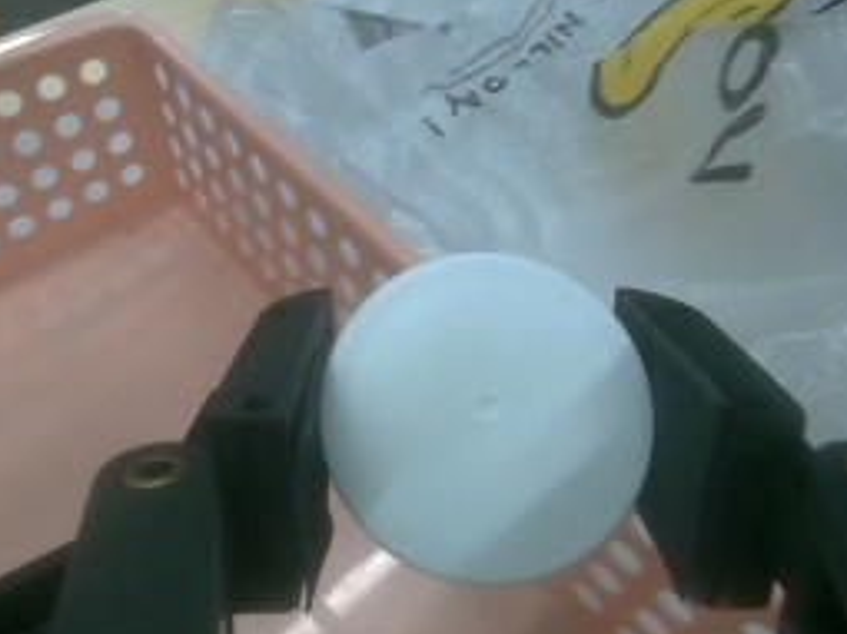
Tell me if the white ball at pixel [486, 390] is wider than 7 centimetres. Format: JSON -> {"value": false}
